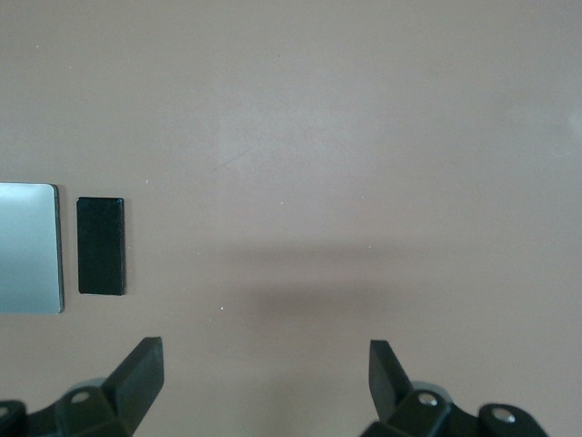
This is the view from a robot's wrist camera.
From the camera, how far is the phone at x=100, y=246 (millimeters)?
~557 millimeters.
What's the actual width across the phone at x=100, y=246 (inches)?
~3.0 inches.
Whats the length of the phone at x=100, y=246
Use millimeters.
~156 millimeters.
